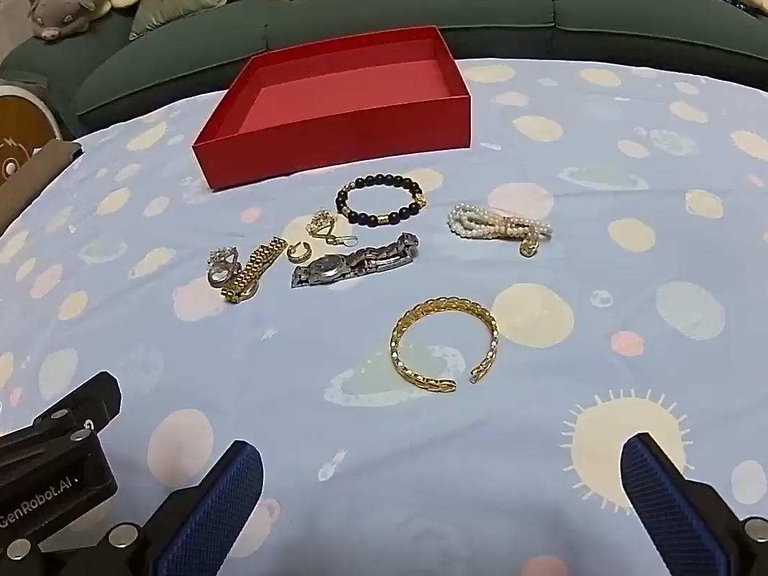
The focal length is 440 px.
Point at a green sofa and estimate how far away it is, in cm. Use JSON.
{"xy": [509, 12], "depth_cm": 84.7}
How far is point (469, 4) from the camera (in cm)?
84.5
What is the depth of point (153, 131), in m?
0.463
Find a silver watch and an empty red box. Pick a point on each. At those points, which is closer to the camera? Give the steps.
Silver watch: pixel (356, 264), depth: about 27.6 cm
Empty red box: pixel (336, 132), depth: about 32.9 cm
Comparison: 27.6 < 32.9
Closer to the camera: silver watch
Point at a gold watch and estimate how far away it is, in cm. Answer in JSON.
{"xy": [251, 269], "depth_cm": 27.9}
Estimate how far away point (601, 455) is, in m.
0.192
